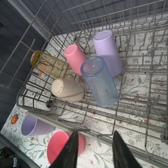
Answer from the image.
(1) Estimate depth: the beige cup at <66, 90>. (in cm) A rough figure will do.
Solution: 30 cm.
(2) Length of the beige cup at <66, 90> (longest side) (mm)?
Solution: 118 mm.
